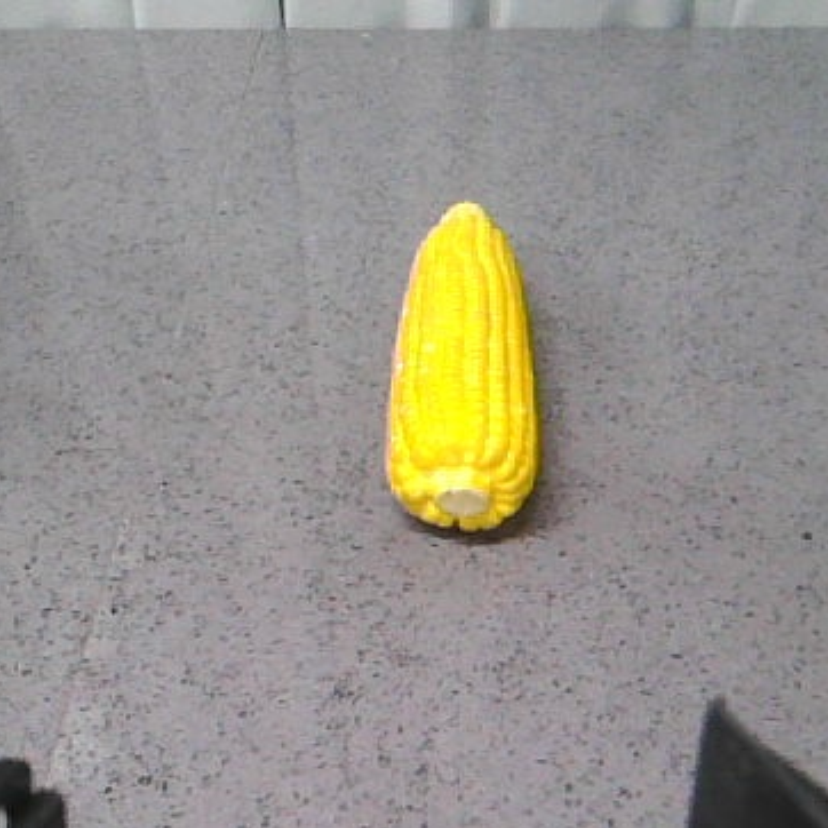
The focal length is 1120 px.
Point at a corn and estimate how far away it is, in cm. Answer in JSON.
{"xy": [463, 410], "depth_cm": 36.9}
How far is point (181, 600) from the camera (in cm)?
37.3
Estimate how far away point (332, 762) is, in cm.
32.8
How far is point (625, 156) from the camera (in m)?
0.568
